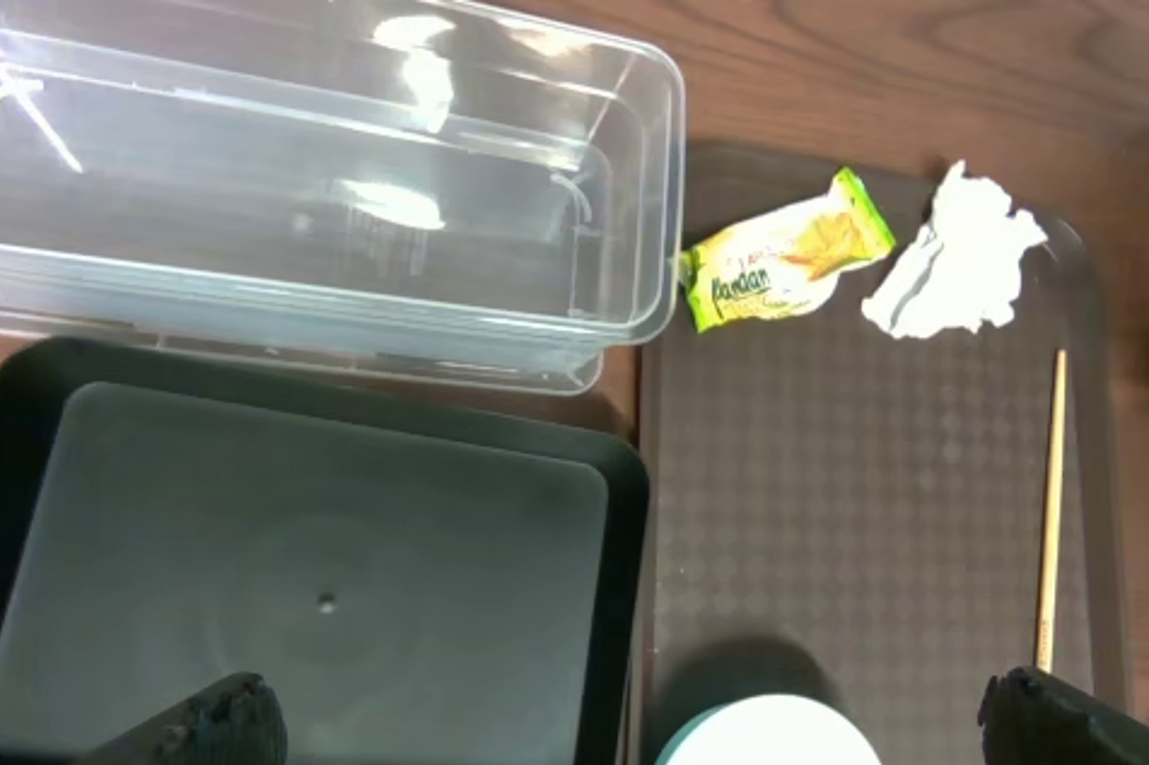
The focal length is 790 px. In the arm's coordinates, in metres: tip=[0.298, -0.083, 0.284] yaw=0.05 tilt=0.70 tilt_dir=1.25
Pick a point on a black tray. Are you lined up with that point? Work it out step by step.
Black tray: at (363, 544)
Spot straight below the gripper: (447, 618)
Error right in the image ≈ -0.039 m
Error up in the image ≈ 0.034 m
Image right, in the arm's axes = (cos(yaw), sin(yaw)) = (cos(0.05), sin(0.05)) = (0.999, 0.050)
Image up, in the arm's axes = (-sin(yaw), cos(yaw)) = (-0.050, 0.999)
Move = error right × image right + error up × image up = -0.039 × (0.999, 0.050) + 0.034 × (-0.050, 0.999) = (-0.041, 0.032) m
New position = tip + move = (0.298, -0.083) + (-0.041, 0.032) = (0.257, -0.051) m
Length of the move = √((-0.041)² + 0.032²) = 0.052 m
Lined up (within 0.02 m)? 0.052 ≥ 0.02, so no
